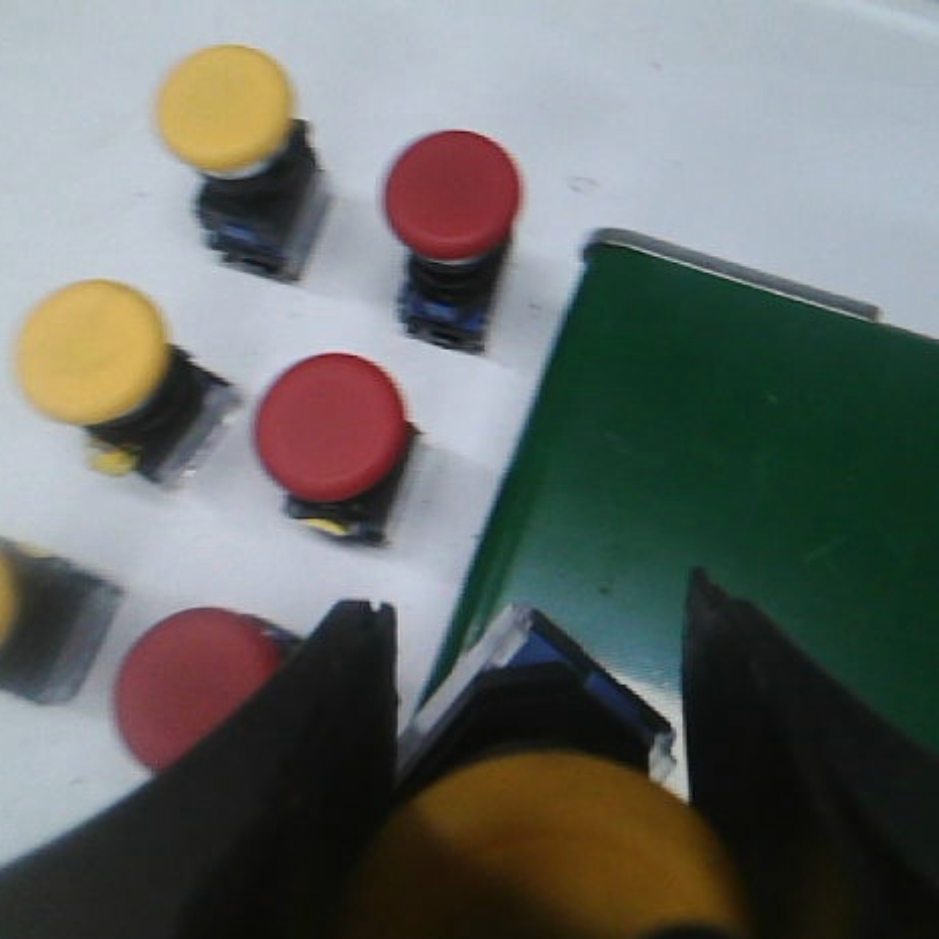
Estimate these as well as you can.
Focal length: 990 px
1. I'd like the distance from the camera to the red button at [451, 196].
1: 26.4 cm
2: 52.9 cm
1
2. Tell me the width of the red button at [451, 196] in the real world.
1: 3.5 cm
2: 0.9 cm
3: 1.7 cm
1
